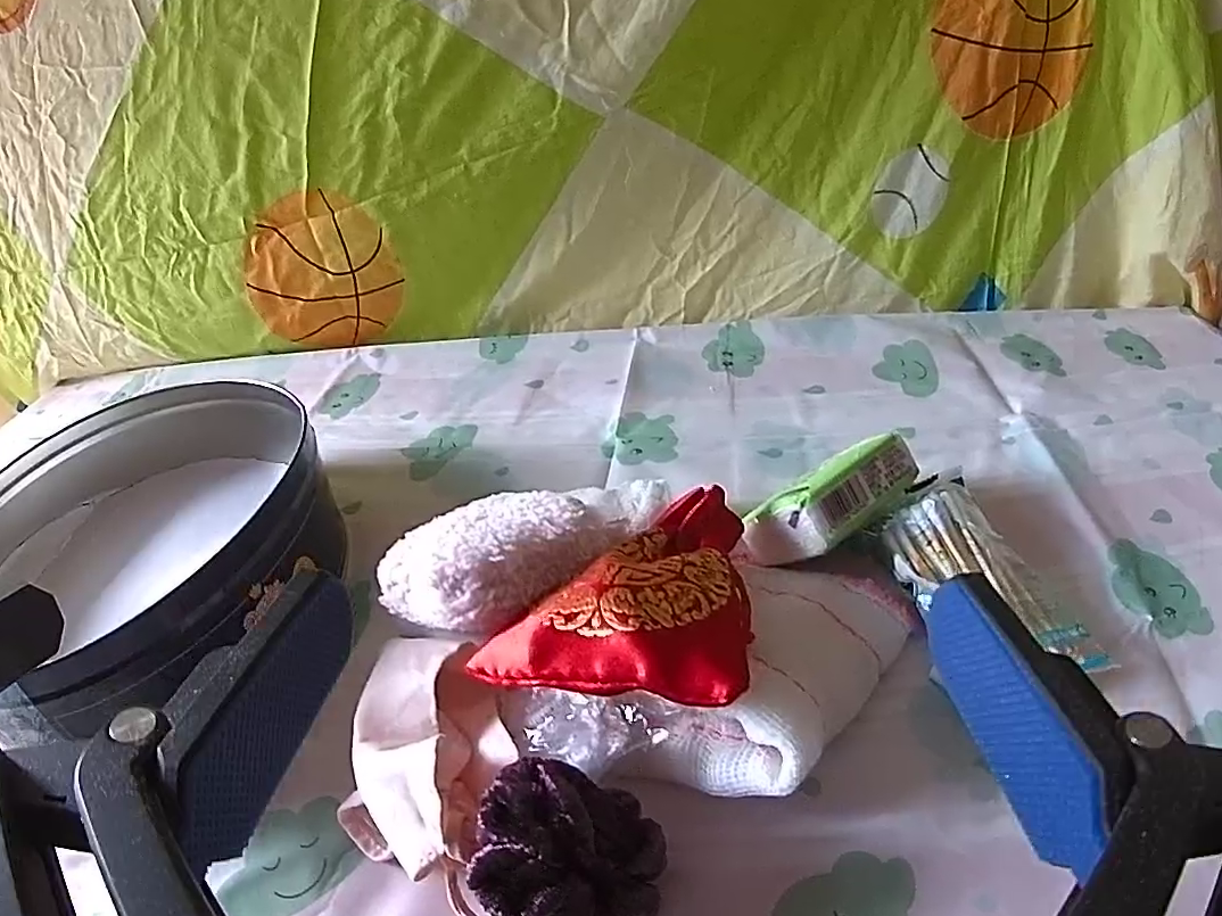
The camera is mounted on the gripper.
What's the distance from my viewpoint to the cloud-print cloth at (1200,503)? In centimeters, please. 27.3cm
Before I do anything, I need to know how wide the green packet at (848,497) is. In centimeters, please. 3.0cm
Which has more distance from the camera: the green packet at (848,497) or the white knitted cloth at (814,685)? the green packet
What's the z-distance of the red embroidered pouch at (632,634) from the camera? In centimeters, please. 18.4cm
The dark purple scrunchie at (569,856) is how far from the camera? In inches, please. 5.7in
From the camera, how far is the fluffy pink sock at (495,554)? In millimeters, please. 209mm
